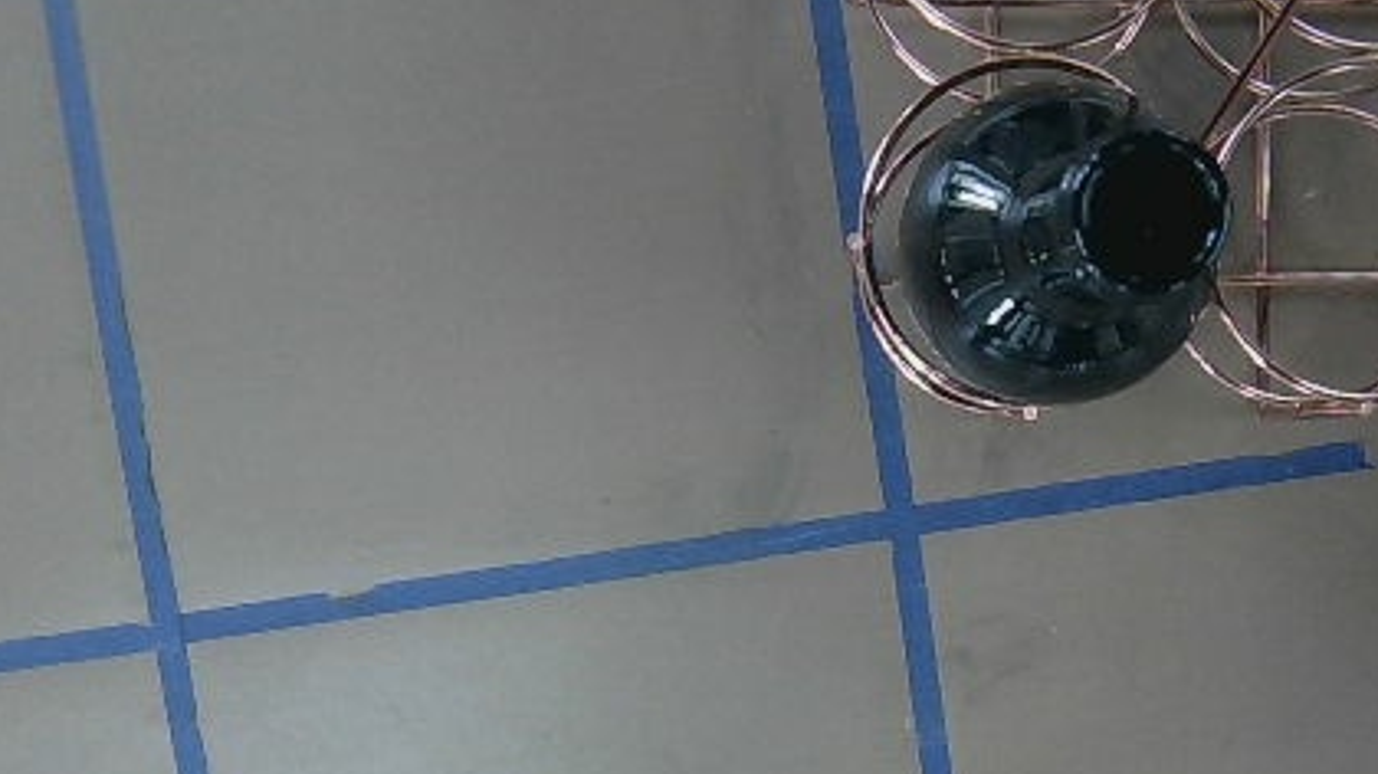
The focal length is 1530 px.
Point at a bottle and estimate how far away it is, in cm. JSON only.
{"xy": [1064, 224], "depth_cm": 27.7}
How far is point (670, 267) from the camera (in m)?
0.496
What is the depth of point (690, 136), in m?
0.492
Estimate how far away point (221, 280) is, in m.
0.496
